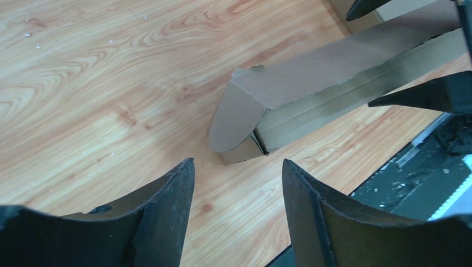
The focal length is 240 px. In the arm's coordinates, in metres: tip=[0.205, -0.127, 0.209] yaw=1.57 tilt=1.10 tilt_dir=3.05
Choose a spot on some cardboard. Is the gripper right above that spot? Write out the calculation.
Cardboard: pixel (287, 97)
Spot straight below the gripper: (213, 176)
Gap right in the picture ≈ 0.031 m
Gap up in the picture ≈ 0.043 m
Picture right, in the arm's axes = (cos(yaw), sin(yaw)) = (cos(1.57), sin(1.57)) = (0.001, 1.000)
Picture up, in the arm's axes = (-sin(yaw), cos(yaw)) = (-1.000, 0.001)
Move = gap right × picture right + gap up × picture up = 0.031 × (0.001, 1.000) + 0.043 × (-1.000, 0.001) = (-0.043, 0.031) m
New position = tip + move = (0.205, -0.127) + (-0.043, 0.031) = (0.162, -0.096) m
Length of the move = √((-0.043)² + 0.031²) = 0.053 m
Lined up (within 0.02 m)? 0.053 ≥ 0.02, so no
